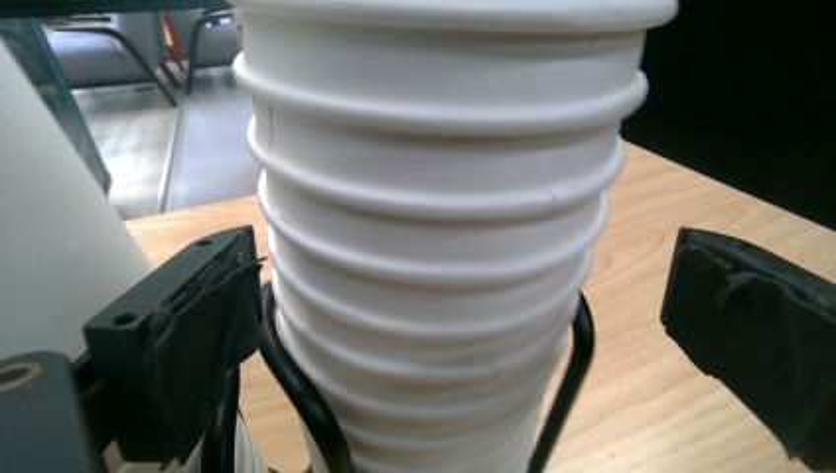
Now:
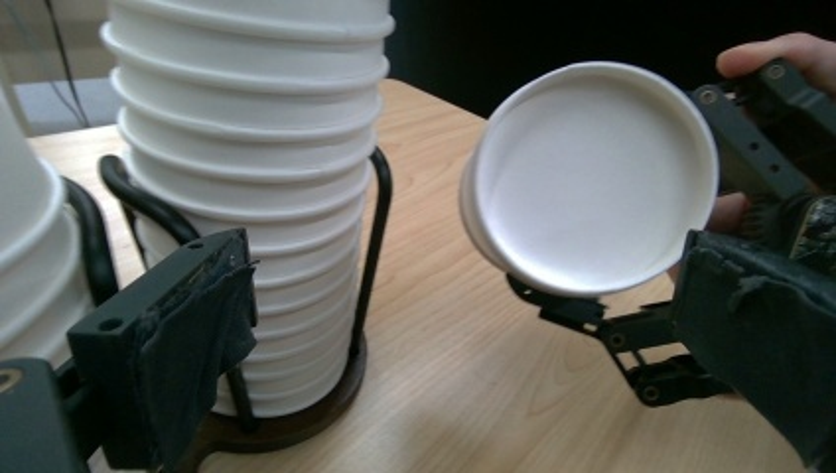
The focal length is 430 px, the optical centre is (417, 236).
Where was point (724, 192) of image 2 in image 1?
out of view
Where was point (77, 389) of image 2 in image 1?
on the gripper
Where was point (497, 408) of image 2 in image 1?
out of view
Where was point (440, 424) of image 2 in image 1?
out of view
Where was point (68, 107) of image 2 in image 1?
hidden
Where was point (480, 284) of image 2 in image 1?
[702, 435]
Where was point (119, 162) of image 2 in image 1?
[277, 294]
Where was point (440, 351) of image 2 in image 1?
out of view
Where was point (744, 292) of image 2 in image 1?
on the gripper
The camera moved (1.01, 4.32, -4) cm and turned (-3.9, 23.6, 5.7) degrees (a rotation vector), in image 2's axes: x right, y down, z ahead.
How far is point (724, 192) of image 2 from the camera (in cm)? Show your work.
In image 1: out of view, so can't triangulate
Depth ≈ 16.6 cm
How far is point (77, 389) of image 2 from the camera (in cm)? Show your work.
In image 1: it moves with the camera, so can't triangulate
Depth ≈ 5.8 cm
